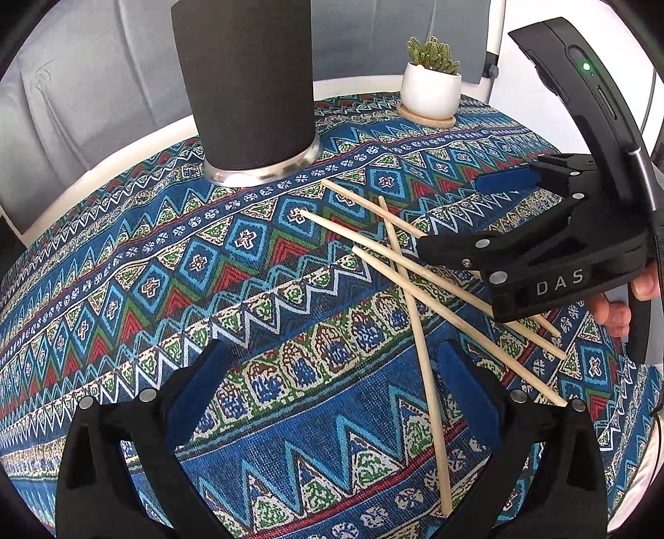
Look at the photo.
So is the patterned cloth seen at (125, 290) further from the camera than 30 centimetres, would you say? Nope
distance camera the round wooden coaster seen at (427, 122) Approx. 25.9 centimetres
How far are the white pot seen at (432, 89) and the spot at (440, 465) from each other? Approx. 34.2 centimetres
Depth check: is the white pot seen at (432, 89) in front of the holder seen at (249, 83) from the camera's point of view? Nope
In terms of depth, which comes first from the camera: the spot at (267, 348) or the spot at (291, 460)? The spot at (291, 460)
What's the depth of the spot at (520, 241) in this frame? Approx. 8.2 centimetres
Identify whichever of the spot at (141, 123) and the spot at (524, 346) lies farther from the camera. The spot at (141, 123)
